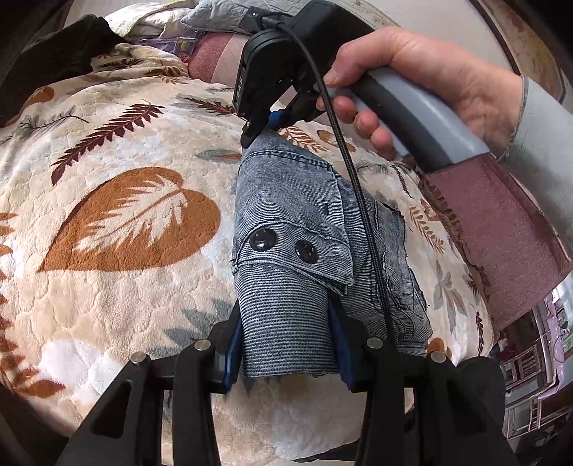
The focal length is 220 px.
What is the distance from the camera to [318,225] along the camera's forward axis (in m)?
0.132

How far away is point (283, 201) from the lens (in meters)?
0.131

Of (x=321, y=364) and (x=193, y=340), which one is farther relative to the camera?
(x=193, y=340)

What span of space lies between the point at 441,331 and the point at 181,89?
63.8 centimetres

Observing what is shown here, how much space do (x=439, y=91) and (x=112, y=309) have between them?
0.706 feet

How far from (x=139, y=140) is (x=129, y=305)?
0.195 meters

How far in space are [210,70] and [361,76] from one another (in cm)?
58.7

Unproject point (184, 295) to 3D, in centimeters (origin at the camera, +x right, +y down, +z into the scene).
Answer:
(-6.3, 3.1, 12.5)

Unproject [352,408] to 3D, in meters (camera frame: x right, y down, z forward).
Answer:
(0.053, 0.129, 0.133)

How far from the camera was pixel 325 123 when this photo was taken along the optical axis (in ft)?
2.018

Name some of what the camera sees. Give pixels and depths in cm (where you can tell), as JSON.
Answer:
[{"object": "folded grey-blue denim pants", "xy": [300, 222], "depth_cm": 12.6}, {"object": "grey pillow", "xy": [218, 18]}, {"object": "pinkish-maroon sheet", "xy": [501, 222]}, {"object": "dark garment", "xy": [53, 61]}, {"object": "leaf-patterned blanket", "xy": [118, 214], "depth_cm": 13.0}]

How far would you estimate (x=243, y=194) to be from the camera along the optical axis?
14.1cm

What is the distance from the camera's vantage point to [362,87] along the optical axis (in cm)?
10.3

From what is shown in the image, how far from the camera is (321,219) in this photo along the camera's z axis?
13.7 cm

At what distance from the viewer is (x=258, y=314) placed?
0.313 feet

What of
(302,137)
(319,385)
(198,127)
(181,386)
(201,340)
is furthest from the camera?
(302,137)

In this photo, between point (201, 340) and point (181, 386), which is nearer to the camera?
point (181, 386)

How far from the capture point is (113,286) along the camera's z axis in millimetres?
101
